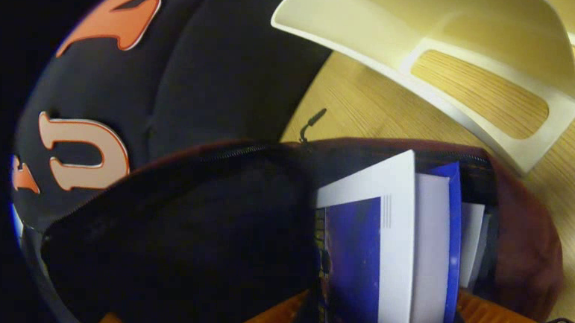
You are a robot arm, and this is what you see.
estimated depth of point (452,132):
0.191 metres.
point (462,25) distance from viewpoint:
0.175 metres.
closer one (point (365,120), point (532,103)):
Point (532,103).
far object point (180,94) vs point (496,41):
Point (180,94).
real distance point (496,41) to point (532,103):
0.092 metres.
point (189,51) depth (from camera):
0.347 metres.
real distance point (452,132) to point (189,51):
0.413 metres.
